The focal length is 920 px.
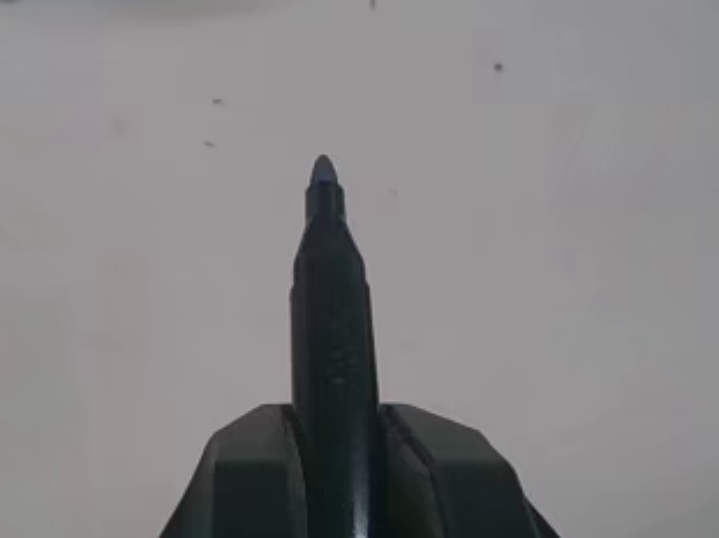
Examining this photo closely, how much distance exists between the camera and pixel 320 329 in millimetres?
92

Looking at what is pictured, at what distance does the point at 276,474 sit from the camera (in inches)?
2.88

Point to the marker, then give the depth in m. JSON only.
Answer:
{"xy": [324, 305], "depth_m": 0.094}

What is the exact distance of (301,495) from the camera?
0.237ft

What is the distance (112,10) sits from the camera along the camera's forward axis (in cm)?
26.6
